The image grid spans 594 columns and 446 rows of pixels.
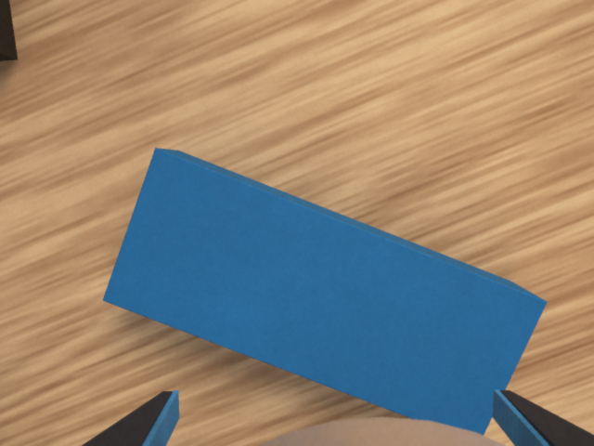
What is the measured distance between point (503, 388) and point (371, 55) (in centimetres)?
13.8

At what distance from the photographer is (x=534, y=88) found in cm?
18.8

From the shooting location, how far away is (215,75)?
0.622 ft

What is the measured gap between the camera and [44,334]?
0.20 metres

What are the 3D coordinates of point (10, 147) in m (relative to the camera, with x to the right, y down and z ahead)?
(-0.121, -0.032, 0.195)

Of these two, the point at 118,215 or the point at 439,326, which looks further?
the point at 118,215

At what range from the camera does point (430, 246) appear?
0.645 ft

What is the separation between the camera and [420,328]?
16.9 centimetres

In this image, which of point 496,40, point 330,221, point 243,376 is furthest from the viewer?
point 243,376

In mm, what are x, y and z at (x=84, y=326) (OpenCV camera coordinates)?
(-94, 46, 204)

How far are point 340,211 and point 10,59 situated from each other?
0.15m

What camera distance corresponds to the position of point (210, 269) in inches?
6.62

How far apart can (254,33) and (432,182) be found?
0.10m

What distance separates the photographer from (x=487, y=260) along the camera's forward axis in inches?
7.75

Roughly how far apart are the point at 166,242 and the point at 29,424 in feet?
0.40

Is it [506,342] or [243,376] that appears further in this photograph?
[243,376]

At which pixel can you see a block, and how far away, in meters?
(319,294), 0.168 meters

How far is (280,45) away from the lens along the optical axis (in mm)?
188
